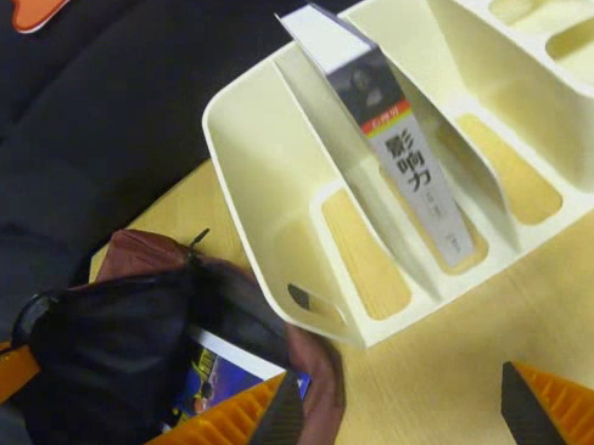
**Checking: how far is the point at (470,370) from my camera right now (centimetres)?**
Approx. 26.8 centimetres.

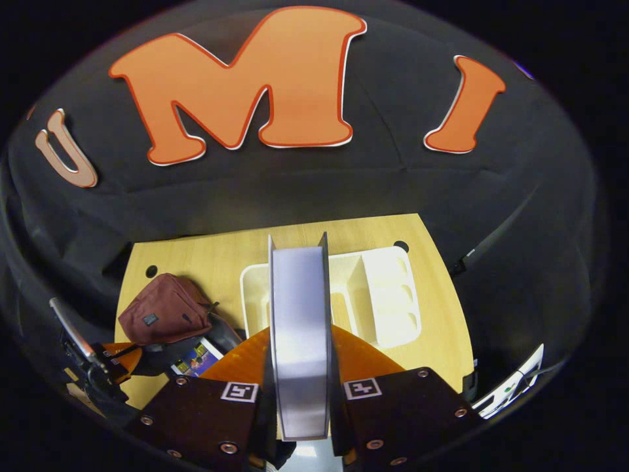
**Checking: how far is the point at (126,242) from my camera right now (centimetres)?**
Approx. 46.3 centimetres.

